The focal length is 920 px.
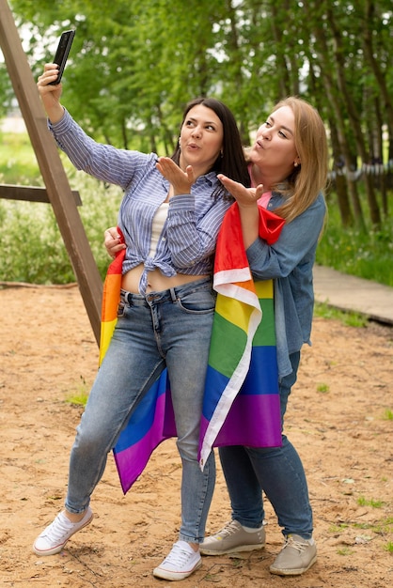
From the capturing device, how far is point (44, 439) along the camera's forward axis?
5.03 m

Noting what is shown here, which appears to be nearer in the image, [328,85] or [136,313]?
[136,313]

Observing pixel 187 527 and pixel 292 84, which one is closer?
pixel 187 527

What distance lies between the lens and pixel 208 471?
10.8 feet

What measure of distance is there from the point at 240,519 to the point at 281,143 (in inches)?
60.0

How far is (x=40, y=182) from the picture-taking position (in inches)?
619

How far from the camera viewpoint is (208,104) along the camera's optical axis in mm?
3234

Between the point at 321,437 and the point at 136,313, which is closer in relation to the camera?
the point at 136,313

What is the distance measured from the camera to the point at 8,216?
10719 mm

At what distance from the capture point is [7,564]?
134 inches

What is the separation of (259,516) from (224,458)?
0.29m

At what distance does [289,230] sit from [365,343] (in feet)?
16.0

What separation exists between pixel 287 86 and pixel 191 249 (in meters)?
12.4

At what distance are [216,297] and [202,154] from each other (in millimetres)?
502

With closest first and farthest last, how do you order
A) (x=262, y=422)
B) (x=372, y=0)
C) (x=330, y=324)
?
(x=262, y=422) < (x=330, y=324) < (x=372, y=0)

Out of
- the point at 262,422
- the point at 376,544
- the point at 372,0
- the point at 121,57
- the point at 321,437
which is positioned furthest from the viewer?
the point at 121,57

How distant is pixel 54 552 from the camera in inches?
137

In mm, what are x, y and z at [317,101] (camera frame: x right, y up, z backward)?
(2039, 3244, -15484)

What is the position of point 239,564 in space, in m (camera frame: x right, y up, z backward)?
(0.17, -1.06, -3.59)

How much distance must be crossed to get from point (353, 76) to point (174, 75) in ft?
15.1

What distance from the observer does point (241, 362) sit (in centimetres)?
311

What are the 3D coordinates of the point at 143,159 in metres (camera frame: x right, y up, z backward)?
(-0.19, 0.49, -3.34)

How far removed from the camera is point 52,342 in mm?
7328
